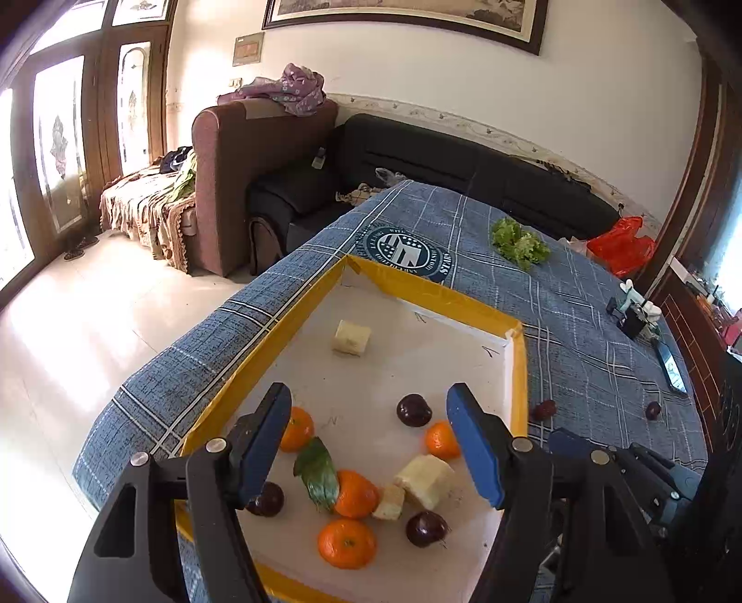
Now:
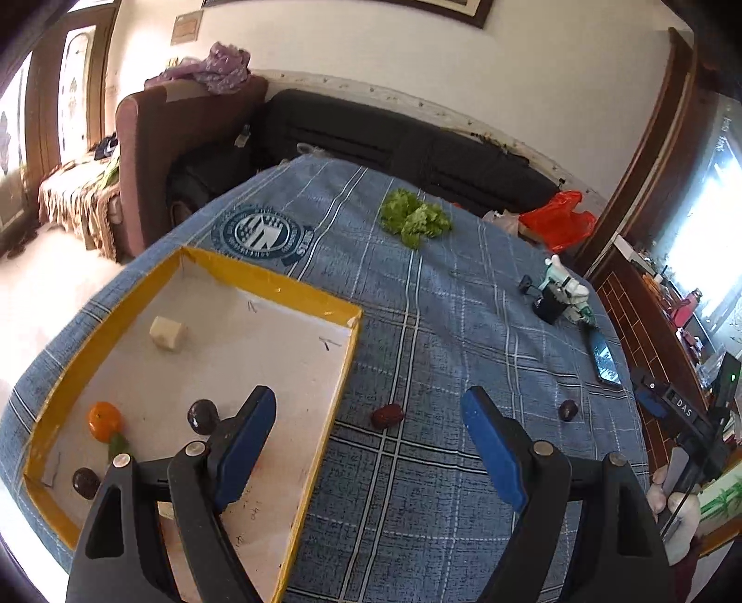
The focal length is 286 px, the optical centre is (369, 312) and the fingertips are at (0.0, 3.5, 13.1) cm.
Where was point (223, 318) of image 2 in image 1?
[394, 326]
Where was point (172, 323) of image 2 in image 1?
[359, 328]
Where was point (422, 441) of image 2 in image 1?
[566, 431]
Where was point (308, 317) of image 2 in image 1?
[469, 328]
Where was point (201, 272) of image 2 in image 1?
[363, 282]
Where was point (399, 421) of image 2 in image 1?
[551, 415]
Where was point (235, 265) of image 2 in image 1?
[406, 278]
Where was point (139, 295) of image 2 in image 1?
[311, 298]
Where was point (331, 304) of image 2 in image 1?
[496, 317]
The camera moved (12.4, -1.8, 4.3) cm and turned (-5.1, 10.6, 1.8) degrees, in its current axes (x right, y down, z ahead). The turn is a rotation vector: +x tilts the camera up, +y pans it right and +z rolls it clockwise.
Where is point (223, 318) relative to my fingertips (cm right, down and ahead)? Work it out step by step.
In image 1: (394, 326)
Lens distortion: too large to triangulate
Depth ≈ 27.1 cm
Right of the camera ≈ -15.3 cm
Down from the camera ≈ 0.7 cm
From the fingertips = (right, down, depth) − fingertips = (-15.3, 0.7, 27.1) − (0.0, 3.5, 13.1) = (-15.3, -2.8, 14.0) cm
Would closing now pinch that exact spot? no
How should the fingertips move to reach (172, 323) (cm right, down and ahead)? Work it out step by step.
In image 1: (359, 328)
Lens distortion: too large to triangulate
Depth ≈ 21.8 cm
Right of the camera ≈ -18.2 cm
Down from the camera ≈ 1.1 cm
From the fingertips = (right, down, depth) − fingertips = (-18.2, 1.1, 21.8) − (0.0, 3.5, 13.1) = (-18.2, -2.4, 8.7) cm
Would closing now pinch that exact spot? no
